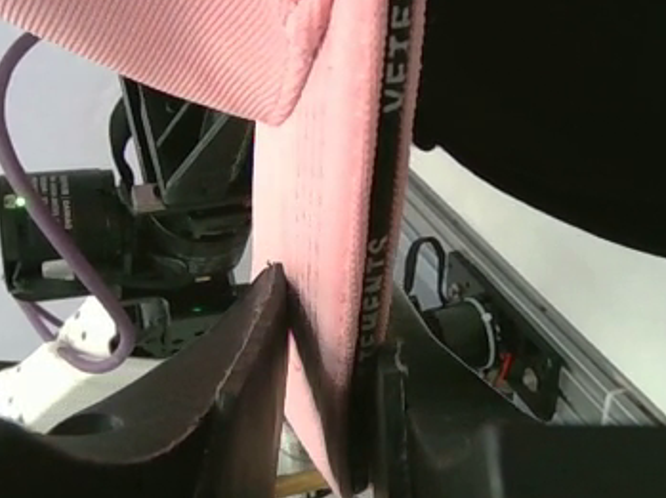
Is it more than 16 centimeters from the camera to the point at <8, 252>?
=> Yes.
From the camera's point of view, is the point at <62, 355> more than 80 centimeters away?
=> No.
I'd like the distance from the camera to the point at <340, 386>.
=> Maybe 11.6 centimeters.
